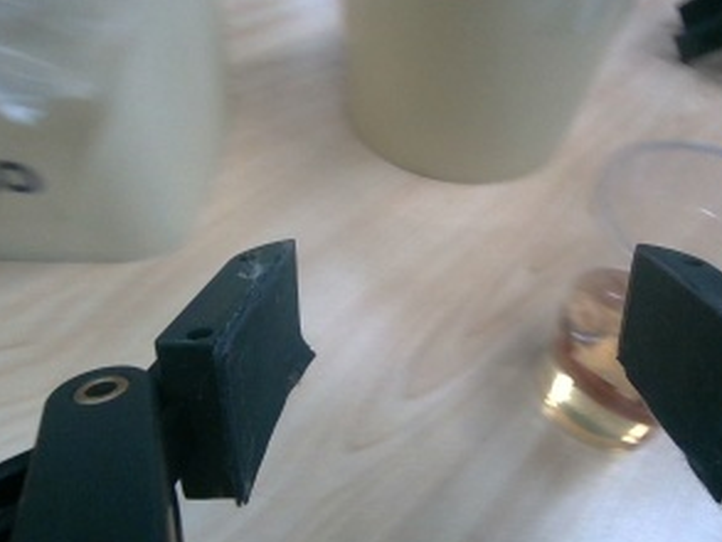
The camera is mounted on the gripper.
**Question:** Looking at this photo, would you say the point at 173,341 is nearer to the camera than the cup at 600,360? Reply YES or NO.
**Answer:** YES

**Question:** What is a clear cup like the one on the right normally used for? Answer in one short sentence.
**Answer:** It is normally used for holding a drink.

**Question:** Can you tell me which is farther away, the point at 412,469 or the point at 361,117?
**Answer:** the point at 361,117

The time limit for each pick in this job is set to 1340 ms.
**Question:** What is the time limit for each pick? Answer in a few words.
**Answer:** 1340 ms

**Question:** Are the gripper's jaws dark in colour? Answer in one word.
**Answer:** Yes

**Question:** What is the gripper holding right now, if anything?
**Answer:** Nothing

